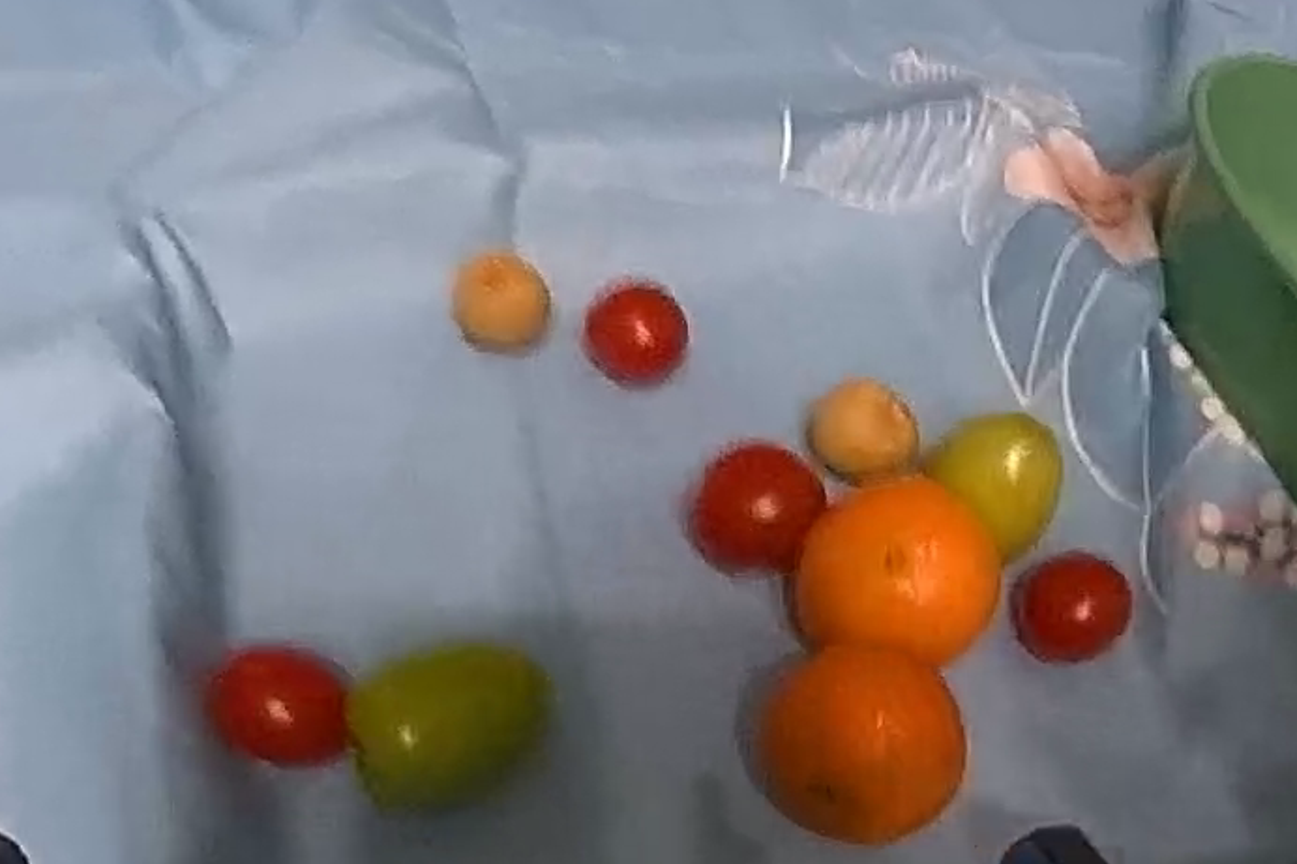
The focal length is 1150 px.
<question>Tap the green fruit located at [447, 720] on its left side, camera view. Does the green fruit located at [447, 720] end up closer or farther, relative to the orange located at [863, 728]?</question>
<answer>Closer</answer>
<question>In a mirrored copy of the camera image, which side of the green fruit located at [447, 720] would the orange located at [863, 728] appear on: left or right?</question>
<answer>Left</answer>
